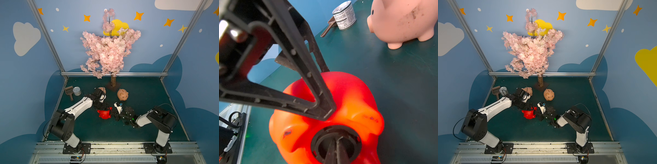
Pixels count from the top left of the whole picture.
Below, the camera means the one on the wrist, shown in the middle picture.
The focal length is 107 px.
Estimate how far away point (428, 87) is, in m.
0.153
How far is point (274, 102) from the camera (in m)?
0.072
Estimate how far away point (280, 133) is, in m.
0.085
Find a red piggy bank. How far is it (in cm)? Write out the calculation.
Location: (351, 99)
Edge pixels: (285, 160), (378, 110)
Size in the image = sqrt((378 - 285)**2 + (160 - 110)**2) = 106 px
Physical size ~ 9.4 cm
Depth = focal length * physical size / size in the image = 107 * 9.4 / 106 = 9.5 cm
